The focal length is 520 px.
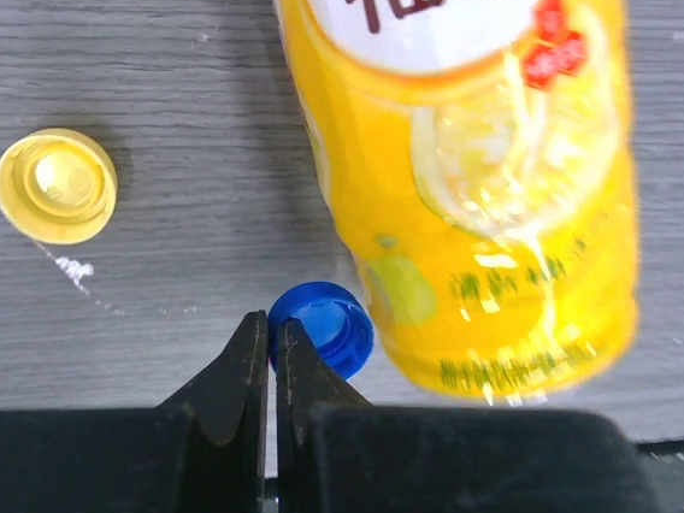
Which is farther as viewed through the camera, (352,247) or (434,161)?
(352,247)

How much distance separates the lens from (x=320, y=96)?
0.107m

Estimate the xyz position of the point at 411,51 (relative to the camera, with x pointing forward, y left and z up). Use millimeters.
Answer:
(95, -12, 36)

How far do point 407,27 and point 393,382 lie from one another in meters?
0.144

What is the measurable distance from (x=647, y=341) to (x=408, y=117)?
7.16 inches

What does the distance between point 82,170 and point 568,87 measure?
119mm

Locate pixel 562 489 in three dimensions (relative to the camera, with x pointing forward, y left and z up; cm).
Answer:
(3.3, -1.3, -1.4)

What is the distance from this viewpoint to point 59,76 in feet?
0.420

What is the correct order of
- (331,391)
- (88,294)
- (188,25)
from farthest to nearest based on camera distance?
(88,294), (188,25), (331,391)

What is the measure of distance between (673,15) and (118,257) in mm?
182

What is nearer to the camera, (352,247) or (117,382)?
(352,247)

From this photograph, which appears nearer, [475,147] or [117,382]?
[475,147]

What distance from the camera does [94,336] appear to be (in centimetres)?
16.4

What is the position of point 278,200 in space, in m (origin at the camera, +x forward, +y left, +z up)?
(0.160, 0.020, 0.017)

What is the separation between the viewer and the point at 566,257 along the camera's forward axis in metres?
0.116

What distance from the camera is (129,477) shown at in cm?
3.0

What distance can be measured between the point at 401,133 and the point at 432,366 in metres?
0.060

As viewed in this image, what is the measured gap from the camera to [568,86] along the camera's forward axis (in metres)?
0.102

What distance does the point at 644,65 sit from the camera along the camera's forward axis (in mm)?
172

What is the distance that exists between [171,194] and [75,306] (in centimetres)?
4.9

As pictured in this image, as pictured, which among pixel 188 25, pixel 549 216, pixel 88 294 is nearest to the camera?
pixel 549 216

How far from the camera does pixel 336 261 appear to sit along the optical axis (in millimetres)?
175

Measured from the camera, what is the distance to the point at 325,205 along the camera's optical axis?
0.165 meters
